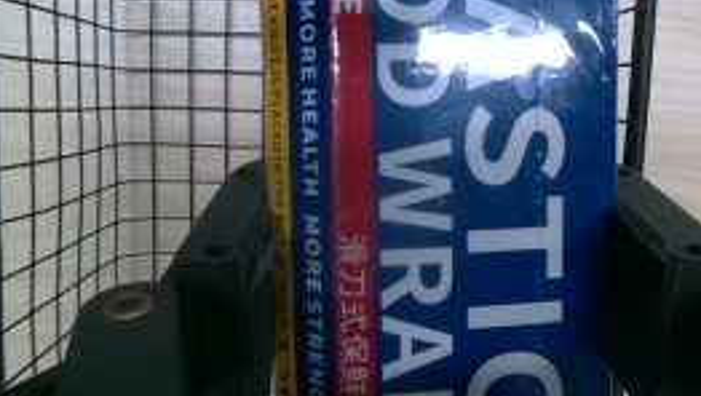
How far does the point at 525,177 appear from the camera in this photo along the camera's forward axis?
7.8 centimetres

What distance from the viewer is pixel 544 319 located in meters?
0.081

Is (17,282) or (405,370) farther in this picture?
(17,282)

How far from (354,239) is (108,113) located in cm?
15.5

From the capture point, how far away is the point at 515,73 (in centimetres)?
7.6

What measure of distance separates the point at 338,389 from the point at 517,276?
0.029 m

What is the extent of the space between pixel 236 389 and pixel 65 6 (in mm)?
171

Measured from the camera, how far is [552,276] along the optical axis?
3.15 inches

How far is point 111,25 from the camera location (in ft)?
0.647

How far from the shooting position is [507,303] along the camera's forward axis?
80mm

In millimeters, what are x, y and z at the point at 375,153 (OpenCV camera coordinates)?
(3, -6, 76)

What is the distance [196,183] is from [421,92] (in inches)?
5.85

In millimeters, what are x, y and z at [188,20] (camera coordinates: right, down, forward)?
(-56, -61, 199)

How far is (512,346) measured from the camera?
0.080 metres

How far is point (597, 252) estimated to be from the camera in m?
0.081

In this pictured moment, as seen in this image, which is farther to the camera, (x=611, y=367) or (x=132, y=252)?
(x=132, y=252)

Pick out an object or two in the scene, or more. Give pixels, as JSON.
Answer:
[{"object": "black wire basket", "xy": [73, 111]}]
